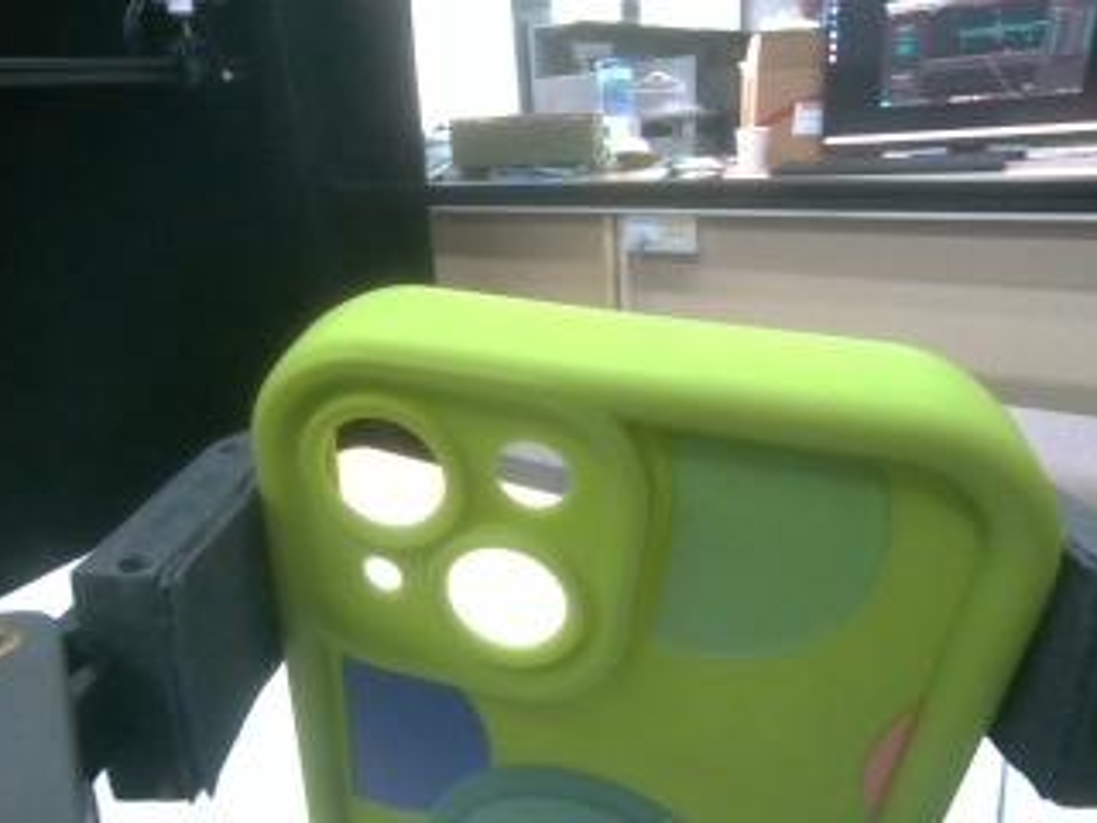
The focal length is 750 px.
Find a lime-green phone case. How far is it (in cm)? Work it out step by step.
Position in the image: (701, 642)
Edges: (275, 555), (1057, 555)
Size in pixels = 1057 − 275 = 782 px
True size ≈ 7.7 cm
Distance from the camera = focal length × true size / size in pixels = 750 × 7.7 / 782 = 7.4 cm
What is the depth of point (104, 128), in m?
1.206
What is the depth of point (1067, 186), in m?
0.902
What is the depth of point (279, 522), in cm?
8.2
